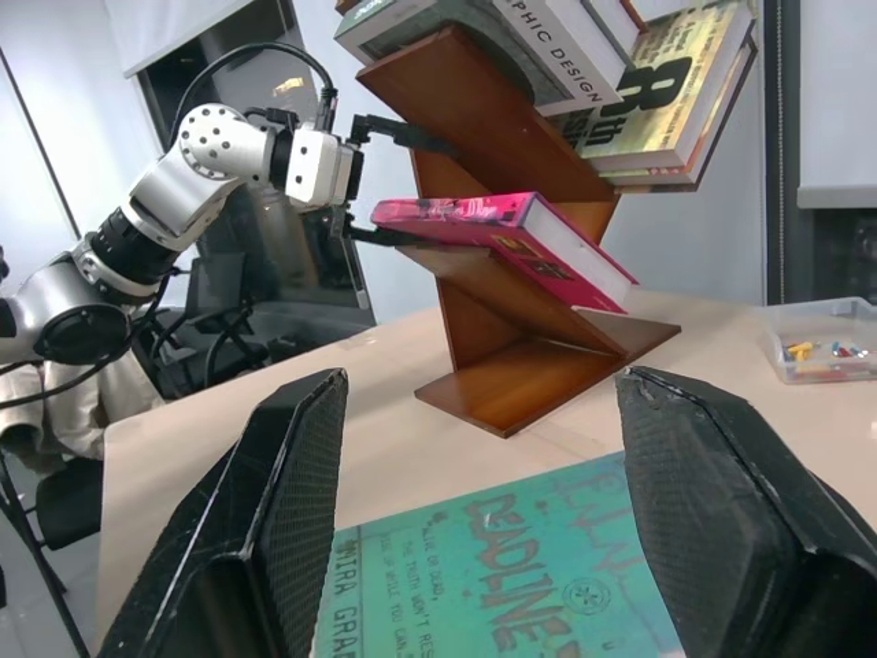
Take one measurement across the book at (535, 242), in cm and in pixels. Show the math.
Physical size ≈ 18.5 cm
Endpoints: (432, 199), (634, 283)
Apparent size = √((634 - 432)² + (283 - 199)²) = 219 px
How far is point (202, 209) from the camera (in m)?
0.409
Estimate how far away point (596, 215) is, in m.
0.549
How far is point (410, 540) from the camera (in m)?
0.363
